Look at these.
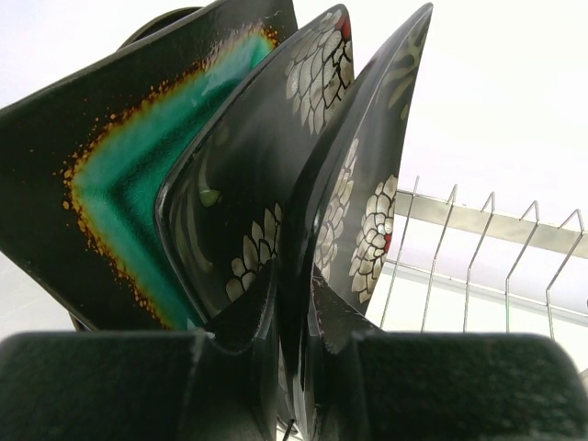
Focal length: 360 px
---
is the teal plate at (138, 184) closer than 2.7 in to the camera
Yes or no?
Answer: no
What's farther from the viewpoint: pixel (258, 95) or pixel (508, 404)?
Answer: pixel (258, 95)
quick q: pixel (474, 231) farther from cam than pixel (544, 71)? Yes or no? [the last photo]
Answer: no
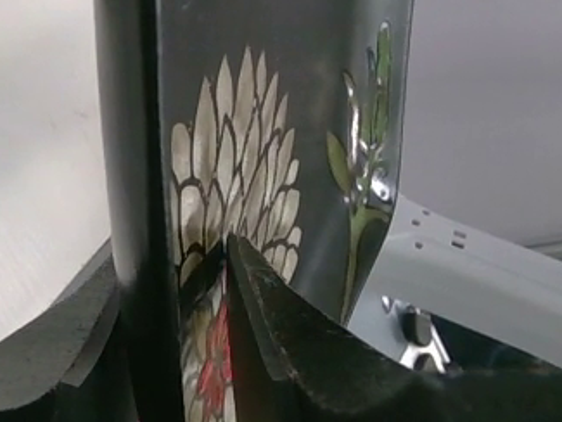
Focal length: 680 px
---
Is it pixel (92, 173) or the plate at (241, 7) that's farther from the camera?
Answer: pixel (92, 173)
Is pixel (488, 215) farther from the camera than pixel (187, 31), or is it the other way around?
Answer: pixel (488, 215)
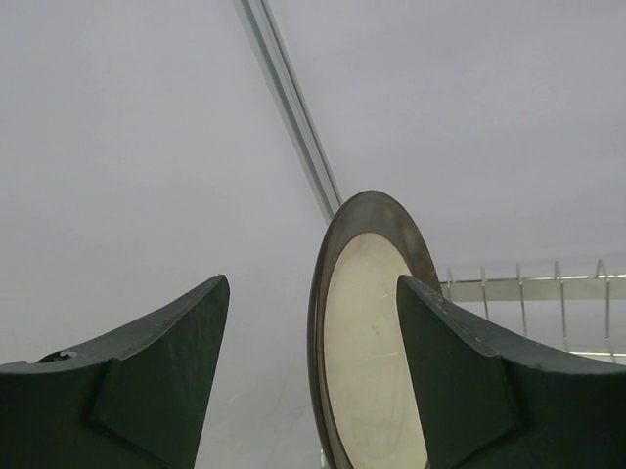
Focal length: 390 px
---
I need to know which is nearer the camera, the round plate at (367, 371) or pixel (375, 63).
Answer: round plate at (367, 371)
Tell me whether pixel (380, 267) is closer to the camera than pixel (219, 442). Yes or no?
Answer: yes
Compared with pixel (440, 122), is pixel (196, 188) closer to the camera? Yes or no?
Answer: yes
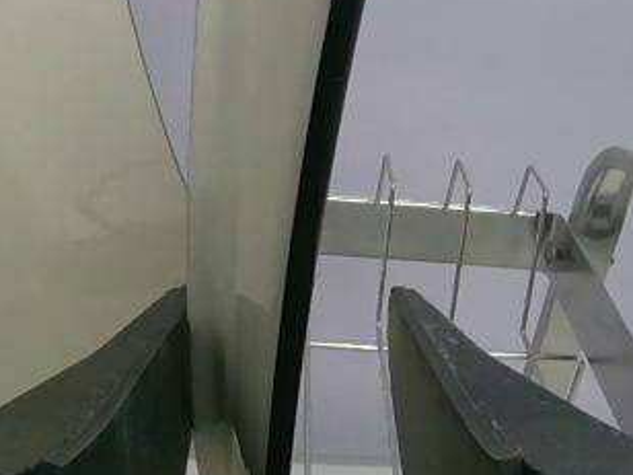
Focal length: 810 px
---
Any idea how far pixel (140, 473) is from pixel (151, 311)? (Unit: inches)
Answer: 1.3
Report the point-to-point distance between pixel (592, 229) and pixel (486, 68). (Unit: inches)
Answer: 9.2
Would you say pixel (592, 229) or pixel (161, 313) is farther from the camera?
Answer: pixel (592, 229)
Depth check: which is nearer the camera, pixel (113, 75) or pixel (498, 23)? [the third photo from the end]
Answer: pixel (113, 75)
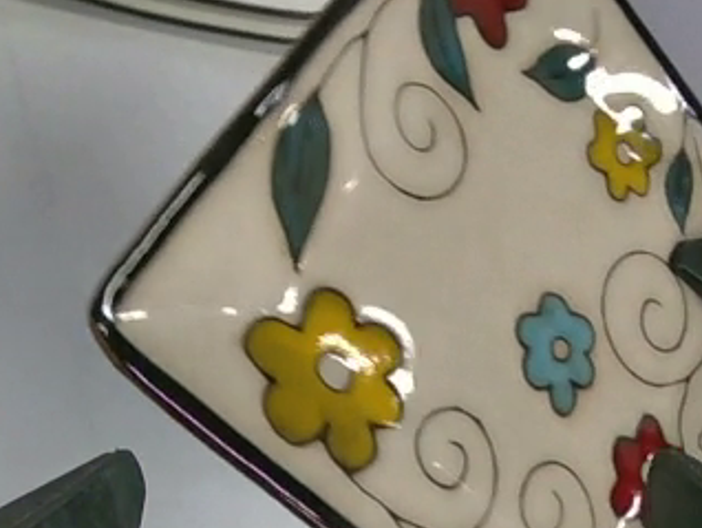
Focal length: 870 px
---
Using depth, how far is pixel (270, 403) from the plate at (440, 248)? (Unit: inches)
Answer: 2.8
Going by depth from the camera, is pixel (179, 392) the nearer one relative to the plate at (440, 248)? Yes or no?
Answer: yes
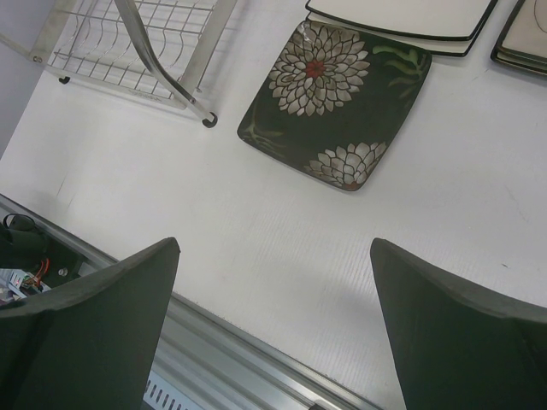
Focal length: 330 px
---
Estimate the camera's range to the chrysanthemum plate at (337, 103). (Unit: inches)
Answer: 16.8
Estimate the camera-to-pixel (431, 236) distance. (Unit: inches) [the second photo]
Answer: 18.2
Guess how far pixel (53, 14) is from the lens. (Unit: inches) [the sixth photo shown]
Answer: 23.6
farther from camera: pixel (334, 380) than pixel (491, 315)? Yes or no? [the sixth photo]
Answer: yes
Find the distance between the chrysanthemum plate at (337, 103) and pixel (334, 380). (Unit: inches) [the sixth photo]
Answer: 13.0
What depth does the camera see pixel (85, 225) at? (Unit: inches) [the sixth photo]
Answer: 22.0
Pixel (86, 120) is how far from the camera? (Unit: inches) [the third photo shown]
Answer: 11.5
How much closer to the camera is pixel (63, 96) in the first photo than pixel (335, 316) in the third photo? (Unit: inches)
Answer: 4.2
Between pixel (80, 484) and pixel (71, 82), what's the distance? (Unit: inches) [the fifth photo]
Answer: 14.0
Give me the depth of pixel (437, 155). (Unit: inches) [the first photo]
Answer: 19.7
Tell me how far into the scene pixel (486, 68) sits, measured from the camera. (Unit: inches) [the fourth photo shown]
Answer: 21.2
